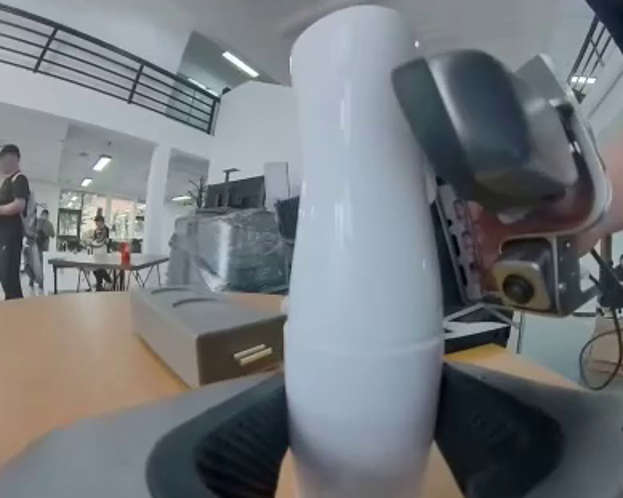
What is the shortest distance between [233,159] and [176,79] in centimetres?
259.8

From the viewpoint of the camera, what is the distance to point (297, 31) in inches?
248.98

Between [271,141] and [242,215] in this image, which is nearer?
[242,215]

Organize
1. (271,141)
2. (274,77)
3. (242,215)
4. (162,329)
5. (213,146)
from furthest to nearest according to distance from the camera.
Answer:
(274,77) > (213,146) > (271,141) > (242,215) > (162,329)

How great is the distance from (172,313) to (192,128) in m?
6.186

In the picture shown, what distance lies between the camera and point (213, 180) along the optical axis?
17.731 feet

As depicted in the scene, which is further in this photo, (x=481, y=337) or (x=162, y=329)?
(x=481, y=337)

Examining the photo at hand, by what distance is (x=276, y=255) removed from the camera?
6.280 feet

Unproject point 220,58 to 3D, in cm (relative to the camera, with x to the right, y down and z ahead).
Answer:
(-329.3, -626.7, 675.5)

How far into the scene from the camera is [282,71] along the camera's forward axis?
23.828 feet

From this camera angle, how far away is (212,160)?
5492 mm

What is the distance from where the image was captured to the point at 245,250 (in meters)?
1.719

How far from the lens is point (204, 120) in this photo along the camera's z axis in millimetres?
5688

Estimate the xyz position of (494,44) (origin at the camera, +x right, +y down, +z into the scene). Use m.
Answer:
(5.241, -6.378, 4.605)

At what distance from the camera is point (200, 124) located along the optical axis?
5695 mm

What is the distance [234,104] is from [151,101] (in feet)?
6.400

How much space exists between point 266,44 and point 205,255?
813.2 centimetres
